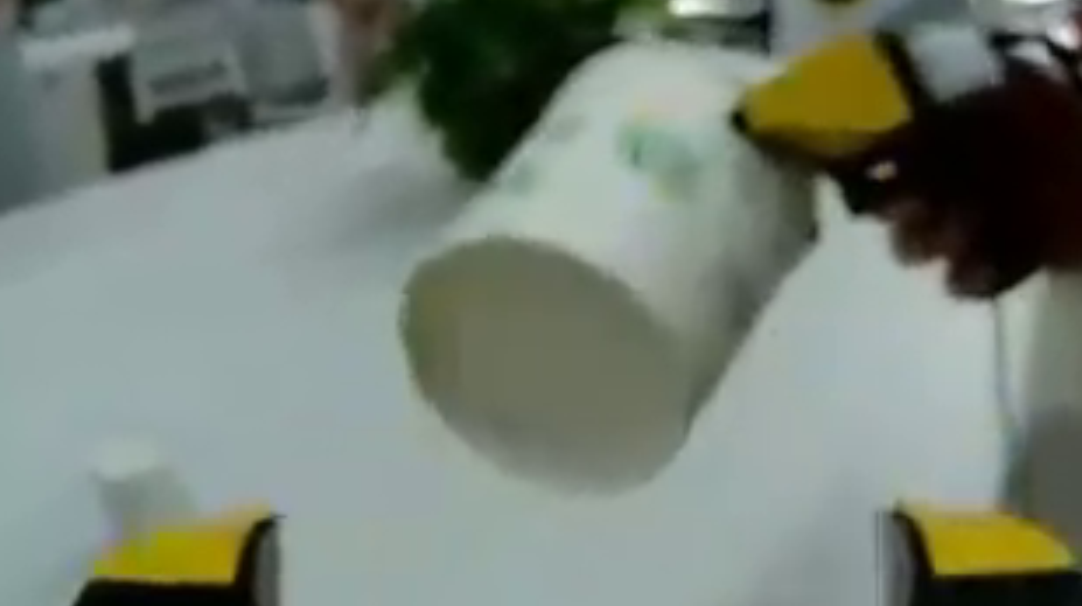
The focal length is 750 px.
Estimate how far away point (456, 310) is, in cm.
12.5
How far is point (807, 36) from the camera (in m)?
0.263
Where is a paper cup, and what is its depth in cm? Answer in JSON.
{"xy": [576, 320], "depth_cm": 11.8}
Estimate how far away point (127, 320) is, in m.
0.637
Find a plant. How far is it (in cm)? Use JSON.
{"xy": [491, 43], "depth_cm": 74.0}
